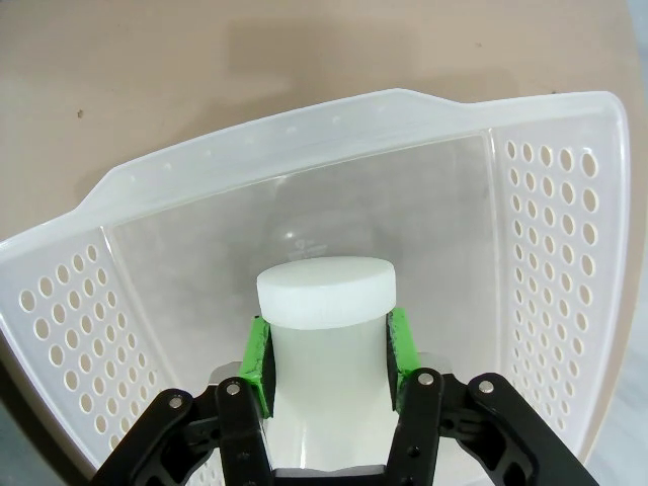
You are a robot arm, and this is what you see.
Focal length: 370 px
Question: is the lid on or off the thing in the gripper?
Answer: on, closed

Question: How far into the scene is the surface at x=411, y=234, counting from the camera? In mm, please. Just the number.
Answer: 167

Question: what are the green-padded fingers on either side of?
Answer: They're on either side of a white plastic bottle.

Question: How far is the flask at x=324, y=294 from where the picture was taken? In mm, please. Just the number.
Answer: 122

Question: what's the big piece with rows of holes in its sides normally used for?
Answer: holding or carrying things

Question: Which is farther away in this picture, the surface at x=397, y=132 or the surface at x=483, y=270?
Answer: surface at x=483, y=270

